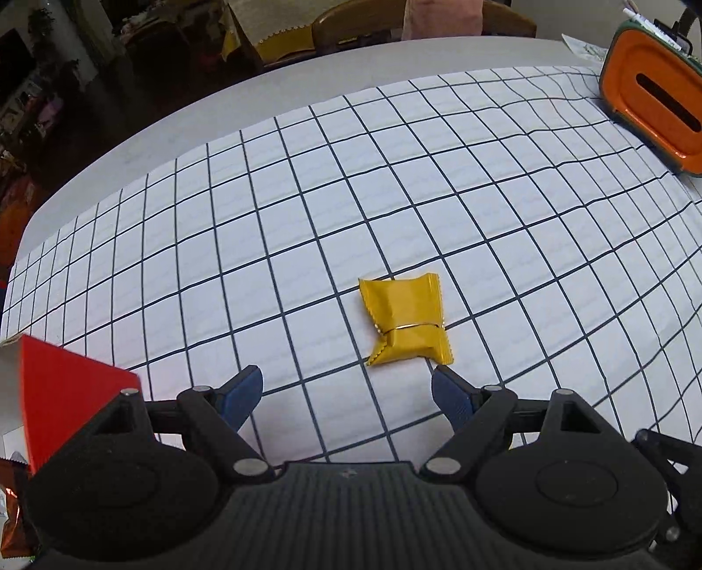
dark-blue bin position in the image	Not in view.
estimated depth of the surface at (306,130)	29 cm.
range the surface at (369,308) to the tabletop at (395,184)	11 cm.
